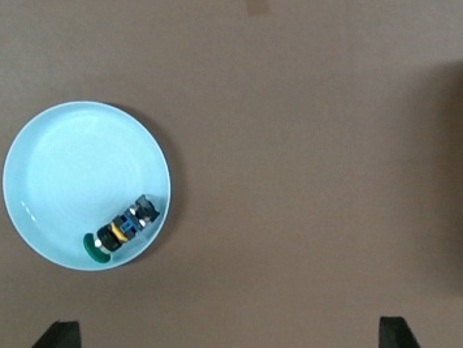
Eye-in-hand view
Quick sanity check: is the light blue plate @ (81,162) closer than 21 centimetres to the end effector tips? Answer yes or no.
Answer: No
